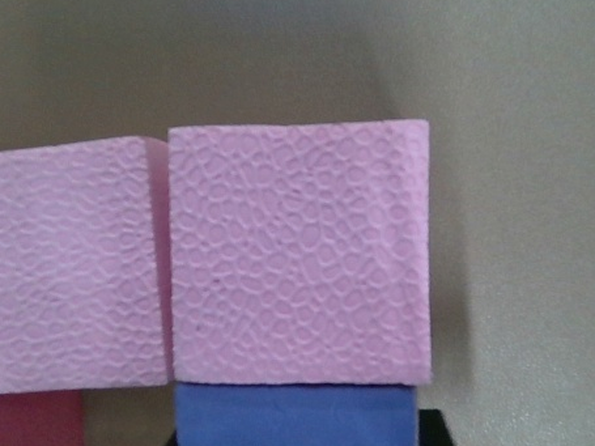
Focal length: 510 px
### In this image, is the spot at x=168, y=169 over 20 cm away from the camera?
no

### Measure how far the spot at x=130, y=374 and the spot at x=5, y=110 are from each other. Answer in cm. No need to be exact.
Around 13 cm.

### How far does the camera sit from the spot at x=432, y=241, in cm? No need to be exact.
I'd say 17 cm.

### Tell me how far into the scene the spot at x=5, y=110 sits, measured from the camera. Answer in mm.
The spot at x=5, y=110 sits about 201 mm away.

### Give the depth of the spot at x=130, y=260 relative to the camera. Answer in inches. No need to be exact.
Looks like 5 in.

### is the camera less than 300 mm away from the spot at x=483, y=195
yes

